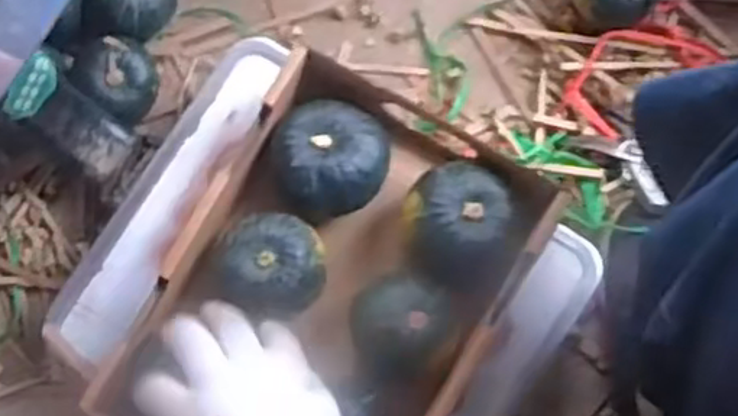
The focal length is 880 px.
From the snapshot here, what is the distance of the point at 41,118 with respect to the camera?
675 millimetres

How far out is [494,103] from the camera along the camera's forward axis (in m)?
0.777

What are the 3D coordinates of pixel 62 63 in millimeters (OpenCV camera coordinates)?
(-265, -124, 755)

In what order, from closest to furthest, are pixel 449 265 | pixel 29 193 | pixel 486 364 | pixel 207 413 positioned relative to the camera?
pixel 207 413 < pixel 449 265 < pixel 486 364 < pixel 29 193

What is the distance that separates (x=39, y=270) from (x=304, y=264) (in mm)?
274

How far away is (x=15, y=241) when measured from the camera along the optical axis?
0.738m

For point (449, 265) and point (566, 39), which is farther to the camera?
point (566, 39)

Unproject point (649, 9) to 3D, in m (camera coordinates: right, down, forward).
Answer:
(0.236, -0.166, 0.791)

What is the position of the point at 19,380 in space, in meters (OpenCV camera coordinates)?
(-0.303, 0.149, 0.731)

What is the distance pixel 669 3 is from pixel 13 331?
631 millimetres

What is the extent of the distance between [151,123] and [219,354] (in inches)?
12.16

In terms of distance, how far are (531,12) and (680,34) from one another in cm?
12.7

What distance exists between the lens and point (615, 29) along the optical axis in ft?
2.571

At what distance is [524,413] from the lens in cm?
74.5

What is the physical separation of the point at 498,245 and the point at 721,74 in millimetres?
179

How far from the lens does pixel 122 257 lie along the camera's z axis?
2.167 feet

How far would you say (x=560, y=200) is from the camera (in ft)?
1.993

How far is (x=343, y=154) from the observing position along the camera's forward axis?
0.617 m

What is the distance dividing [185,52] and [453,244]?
13.02 inches

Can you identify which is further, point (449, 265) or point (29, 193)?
point (29, 193)

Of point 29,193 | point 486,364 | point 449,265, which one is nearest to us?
point 449,265

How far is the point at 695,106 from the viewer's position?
0.518 metres
